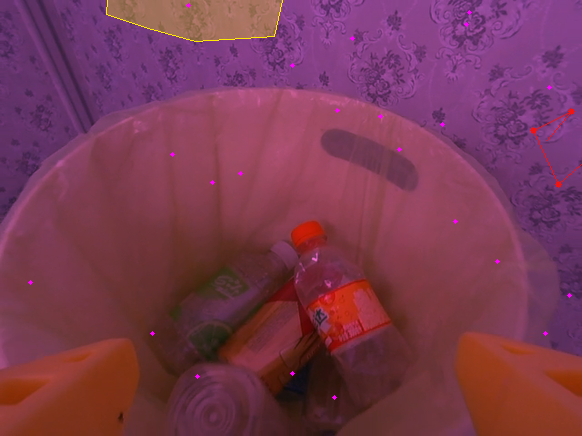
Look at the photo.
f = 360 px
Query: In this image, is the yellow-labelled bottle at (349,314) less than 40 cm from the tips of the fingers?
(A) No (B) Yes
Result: (B) Yes
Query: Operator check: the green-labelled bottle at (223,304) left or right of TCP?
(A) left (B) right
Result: (A) left
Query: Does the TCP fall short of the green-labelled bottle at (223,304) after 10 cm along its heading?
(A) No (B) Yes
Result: (B) Yes
